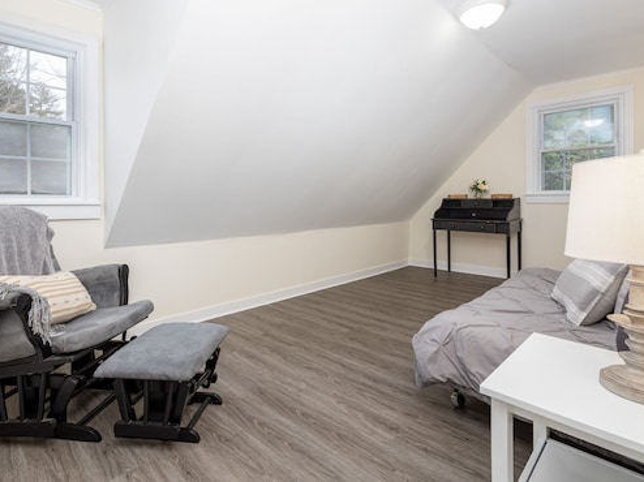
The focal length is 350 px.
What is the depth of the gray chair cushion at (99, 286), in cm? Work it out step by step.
Edge pixels: (71, 270), (119, 270)
Physical span ≈ 29.1 cm
Span in the image = 119 - 71 = 48 px
Depth = focal length × physical span / span in the image = 350 × 29.1 / 48 = 212.2 cm
